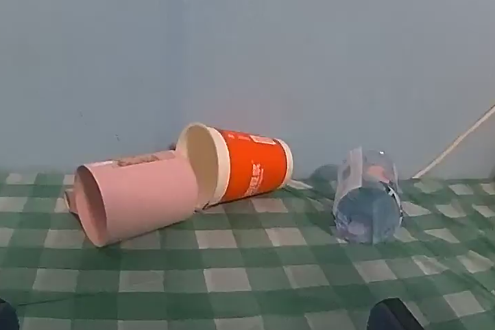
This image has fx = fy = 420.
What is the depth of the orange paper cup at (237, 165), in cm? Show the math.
Actual span ≈ 6.9 cm
Opposite edges: (229, 130), (244, 197)
Span in the image = √((244 − 229)² + (197 − 130)²) = 69 px
Distance = focal length × actual span / span in the image = 420 × 6.9 / 69 = 42.0 cm
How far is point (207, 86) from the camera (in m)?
0.463
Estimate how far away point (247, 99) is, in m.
0.473
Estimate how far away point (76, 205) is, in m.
0.402
